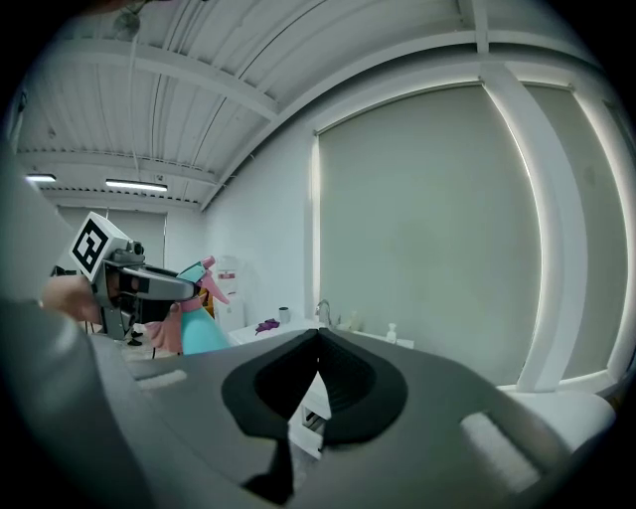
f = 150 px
> Which one is closer up, the surface at (408, 280) or the surface at (270, 270)?
It looks like the surface at (408, 280) is nearer.
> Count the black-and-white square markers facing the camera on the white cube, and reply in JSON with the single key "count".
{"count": 1}
> Find the depth of the surface at (262, 185). Report lengths in metres.
Looks like 1.59 m.
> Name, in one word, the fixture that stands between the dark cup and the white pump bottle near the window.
Faucet
> does the surface at (454, 226) exceed 1.1 m in distance from the camera
Yes or no?
no
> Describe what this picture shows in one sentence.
A wide-angle view from a gripper with black jaws shows a white room with large covered windows, a counter with a faucet, and, on the left, another gripper device with a marker cube beside a teal and pink spray bottle.
> From the camera's viewpoint, is the bottle @ (196, 320) closer in than the surface at (204, 164)? Yes or no?
yes
